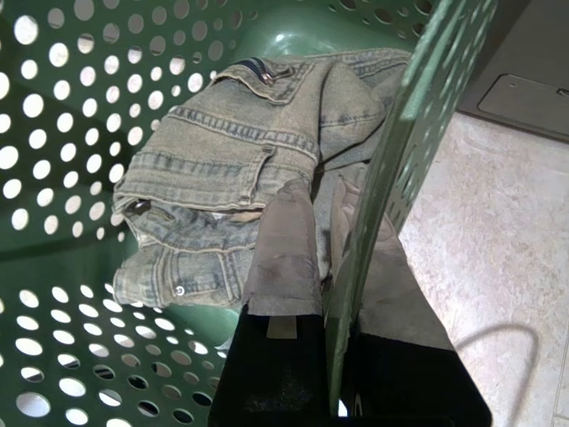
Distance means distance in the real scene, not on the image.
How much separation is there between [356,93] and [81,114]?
188 millimetres

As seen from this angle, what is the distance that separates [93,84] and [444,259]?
568 mm

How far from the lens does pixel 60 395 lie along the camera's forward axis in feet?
0.717

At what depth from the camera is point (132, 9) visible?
274 millimetres

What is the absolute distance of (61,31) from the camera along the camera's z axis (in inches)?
9.44

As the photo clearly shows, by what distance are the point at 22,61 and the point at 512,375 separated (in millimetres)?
695

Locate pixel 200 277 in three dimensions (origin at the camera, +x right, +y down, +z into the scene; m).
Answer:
(-0.057, 0.043, 0.308)

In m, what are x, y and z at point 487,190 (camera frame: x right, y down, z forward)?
(0.314, -0.037, 0.703)

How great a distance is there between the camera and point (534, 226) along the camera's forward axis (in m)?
0.686

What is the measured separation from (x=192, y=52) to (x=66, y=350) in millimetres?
218

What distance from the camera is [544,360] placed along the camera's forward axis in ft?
2.129

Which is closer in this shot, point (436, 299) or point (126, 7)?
point (126, 7)

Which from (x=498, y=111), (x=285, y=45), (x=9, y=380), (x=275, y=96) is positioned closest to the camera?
(x=9, y=380)

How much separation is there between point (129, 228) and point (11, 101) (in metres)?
0.126

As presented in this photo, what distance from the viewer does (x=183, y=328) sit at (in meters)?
0.324

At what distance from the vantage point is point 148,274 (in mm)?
310

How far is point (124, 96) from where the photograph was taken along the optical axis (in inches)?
11.66

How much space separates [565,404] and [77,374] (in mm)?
669

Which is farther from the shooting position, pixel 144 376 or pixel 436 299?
pixel 436 299

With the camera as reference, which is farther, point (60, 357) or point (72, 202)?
point (72, 202)

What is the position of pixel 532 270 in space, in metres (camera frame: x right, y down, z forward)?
(0.369, 0.084, 0.674)

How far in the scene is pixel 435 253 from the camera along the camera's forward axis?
69.2 cm

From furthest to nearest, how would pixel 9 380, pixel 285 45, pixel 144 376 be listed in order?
pixel 285 45
pixel 144 376
pixel 9 380
